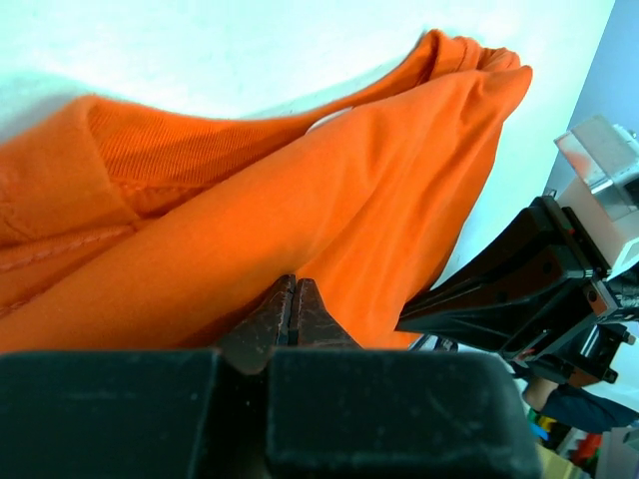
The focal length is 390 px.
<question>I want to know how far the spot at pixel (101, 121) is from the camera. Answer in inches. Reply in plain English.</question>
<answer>The distance between the lens and the spot at pixel (101, 121) is 3.4 inches.</answer>
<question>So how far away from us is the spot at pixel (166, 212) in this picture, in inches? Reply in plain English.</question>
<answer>The spot at pixel (166, 212) sits 4.2 inches from the camera.</answer>
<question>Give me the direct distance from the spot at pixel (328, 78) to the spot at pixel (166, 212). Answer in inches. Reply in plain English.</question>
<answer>As the crow flies, the spot at pixel (328, 78) to the spot at pixel (166, 212) is 3.1 inches.</answer>
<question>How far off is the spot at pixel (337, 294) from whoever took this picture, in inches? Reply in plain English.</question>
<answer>The spot at pixel (337, 294) is at a depth of 6.7 inches.</answer>
